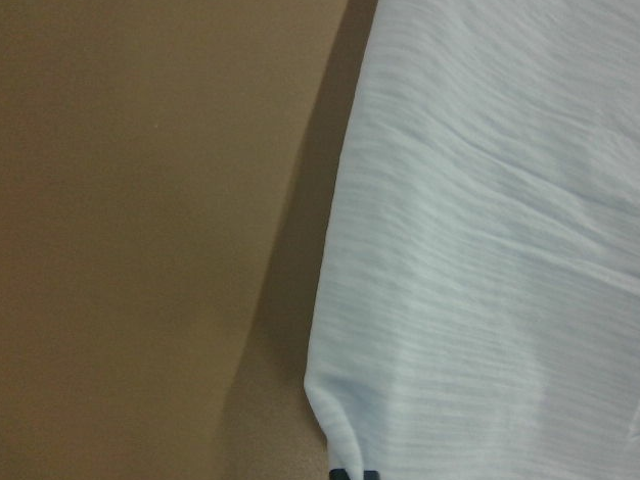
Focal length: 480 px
Question: How far back from the lens is the surface at (3,331) in cm? Leave out the unit.
Answer: 16.7

Question: Say the depth of the surface at (100,13). Report lengths in cm. Leave out the unit.
Answer: 17.1

Question: Find the real distance, not the image one, between the surface at (181,338) and the surface at (57,248). Report lengths in cm. Leave out the unit.
Answer: 5.4

Question: please estimate depth for the surface at (181,338)
Report lengths in cm. Leave out the unit.
Answer: 17.8

